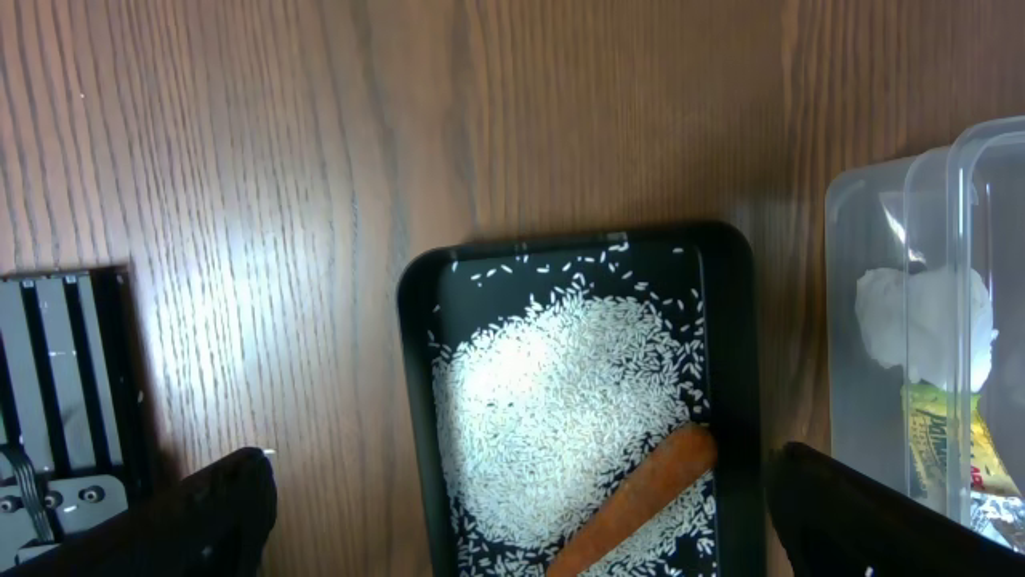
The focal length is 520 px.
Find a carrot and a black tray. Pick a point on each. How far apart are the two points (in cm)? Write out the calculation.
Carrot: at (681, 457), depth ≈ 30.0 cm
Black tray: at (710, 266), depth ≈ 30.7 cm
Difference in the image plane ≈ 11.2 cm
Depth difference = 30.7 - 30.0 = 0.7 cm
Distance = √(difference in the image plane² + depth difference²) = √(11.2² + 0.7²) = 11.2 cm
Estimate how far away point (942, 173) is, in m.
0.235
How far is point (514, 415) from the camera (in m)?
0.309
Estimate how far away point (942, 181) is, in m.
0.234
